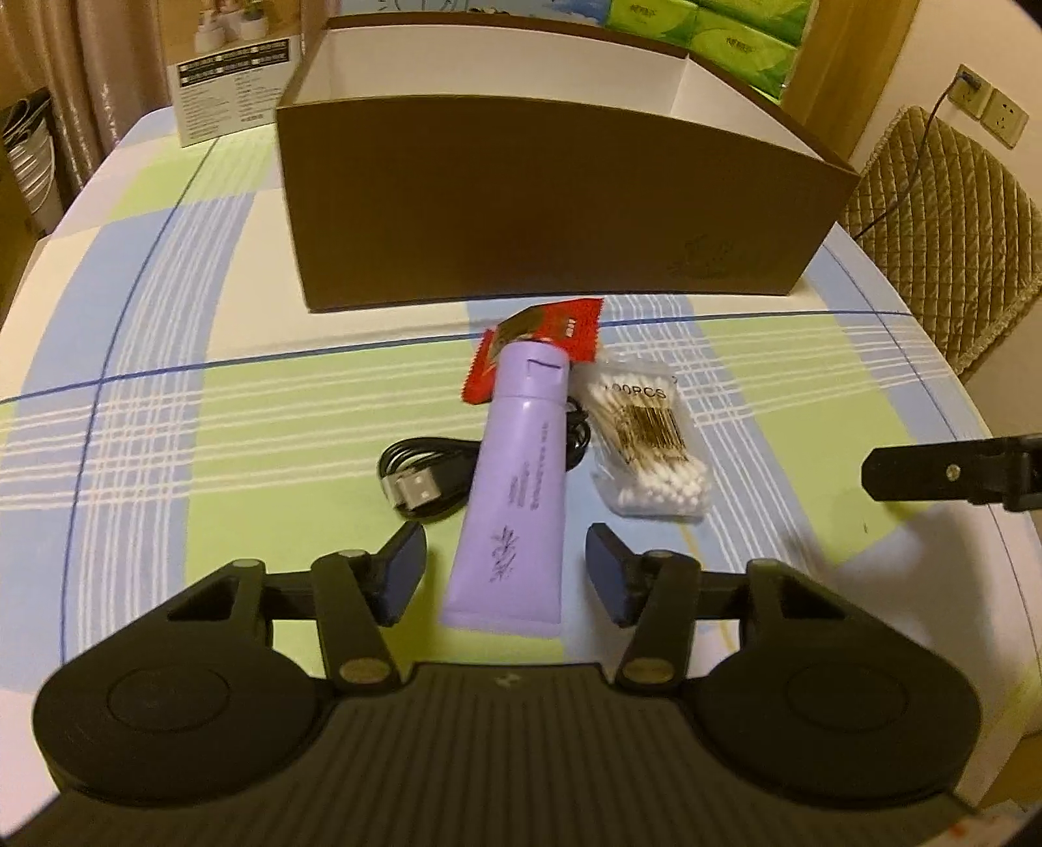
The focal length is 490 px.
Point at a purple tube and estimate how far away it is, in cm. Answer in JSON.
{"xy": [505, 584], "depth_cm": 16.7}
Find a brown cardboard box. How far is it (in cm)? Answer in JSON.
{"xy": [457, 157], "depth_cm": 19.2}
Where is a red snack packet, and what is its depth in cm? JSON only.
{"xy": [566, 324], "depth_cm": 22.0}
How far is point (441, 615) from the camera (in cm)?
17.3
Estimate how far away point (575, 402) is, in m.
0.23
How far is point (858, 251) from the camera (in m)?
0.41
